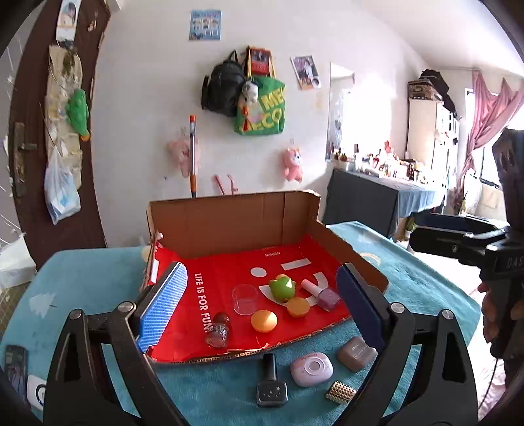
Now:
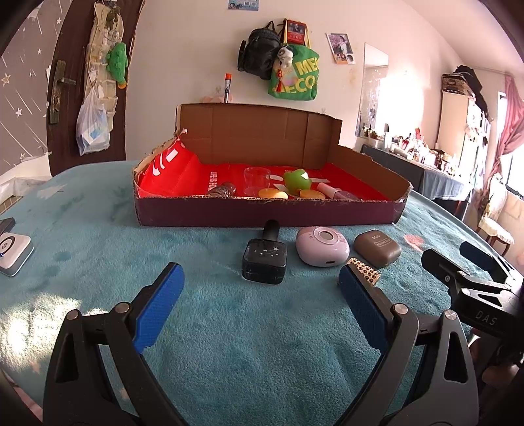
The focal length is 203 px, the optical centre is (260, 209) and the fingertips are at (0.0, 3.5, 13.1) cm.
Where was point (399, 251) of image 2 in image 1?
[374, 354]
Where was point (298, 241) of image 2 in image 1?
[293, 372]
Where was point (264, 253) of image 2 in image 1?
[271, 394]
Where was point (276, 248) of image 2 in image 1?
[278, 388]
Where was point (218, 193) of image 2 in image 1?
[217, 335]
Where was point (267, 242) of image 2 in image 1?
[270, 382]
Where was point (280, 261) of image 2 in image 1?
[283, 399]
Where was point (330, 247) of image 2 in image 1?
[318, 376]
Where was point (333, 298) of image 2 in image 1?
[322, 408]
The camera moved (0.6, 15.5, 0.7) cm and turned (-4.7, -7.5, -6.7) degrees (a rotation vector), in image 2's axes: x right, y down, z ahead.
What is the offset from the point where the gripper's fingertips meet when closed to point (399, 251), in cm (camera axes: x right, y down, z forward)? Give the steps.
Match in image 1: (374, 354)
Lens distortion: too large to triangulate
Estimated depth ~ 17.9 cm
Right of the camera ~ 15.2 cm
Down from the camera ~ 4.6 cm
Offset = (right, down, depth) - fingertips = (15.2, 4.6, 17.9) - (0.0, 3.5, 13.1) = (15.2, 1.1, 4.8) cm
If I closed now, would that point be between the fingertips? no
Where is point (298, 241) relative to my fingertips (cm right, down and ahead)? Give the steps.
Match in image 1: (293, 372)
Lens distortion: too large to triangulate
Estimated depth ~ 18.2 cm
Right of the camera = (x - centre x) * depth / focal length = (298 - 260) * 18.2 / 203 = 3.4 cm
Down from the camera = (y - centre y) * depth / focal length = (241 - 209) * 18.2 / 203 = 2.9 cm
Offset = (right, down, depth) - fingertips = (3.4, 2.9, 18.2) - (0.0, 3.5, 13.1) = (3.4, -0.6, 5.1) cm
If I closed now, would that point be between the fingertips? no
